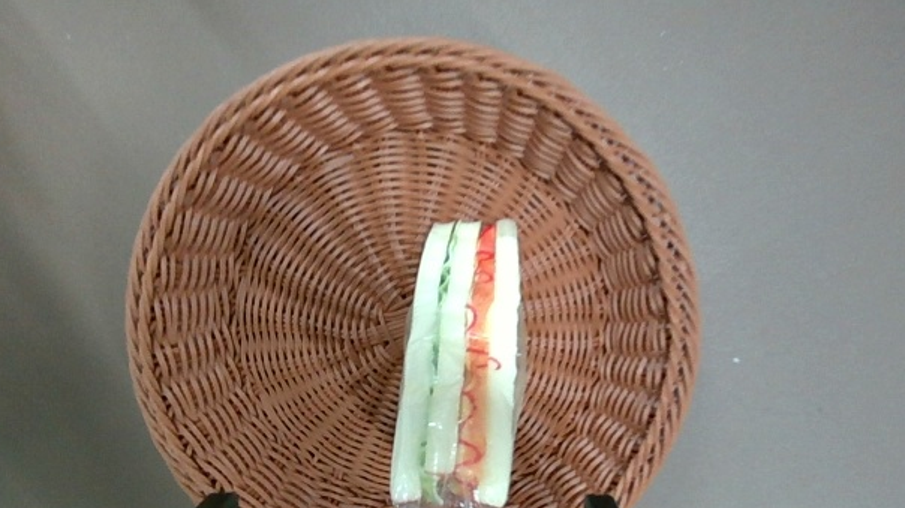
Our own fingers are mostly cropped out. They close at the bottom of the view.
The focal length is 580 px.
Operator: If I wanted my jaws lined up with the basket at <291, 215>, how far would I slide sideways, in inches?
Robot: left 3.2 in
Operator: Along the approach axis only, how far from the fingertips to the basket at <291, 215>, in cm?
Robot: 18.2 cm
